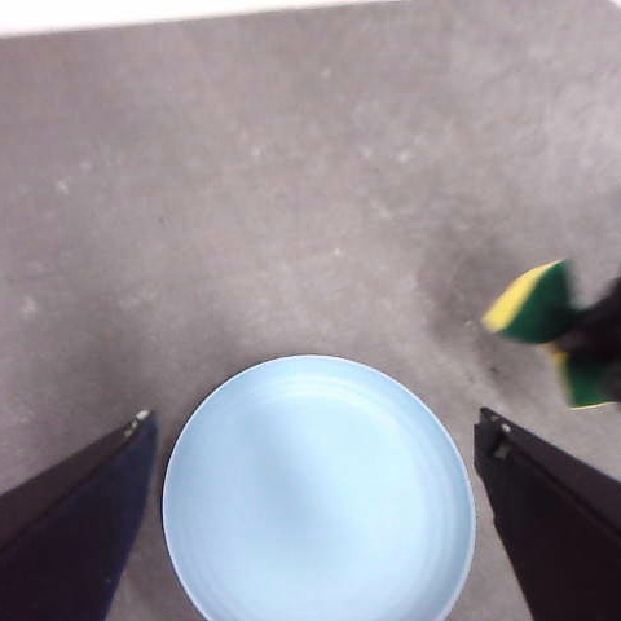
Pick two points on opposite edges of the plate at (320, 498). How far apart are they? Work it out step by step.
True span ~ 20.5 cm
Edge pixels: (164, 488), (470, 488)
Span in the image = 470 - 164 = 306 px
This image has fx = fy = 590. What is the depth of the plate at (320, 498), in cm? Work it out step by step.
Distance = focal length * true span / span in the image = 590 * 20.5 / 306 = 39.5 cm
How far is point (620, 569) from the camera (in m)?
0.08
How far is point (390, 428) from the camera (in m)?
0.43
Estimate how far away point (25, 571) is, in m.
0.08
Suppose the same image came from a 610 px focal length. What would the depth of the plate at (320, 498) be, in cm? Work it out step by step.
Distance = focal length * true span / span in the image = 610 * 20.5 / 306 = 40.9 cm
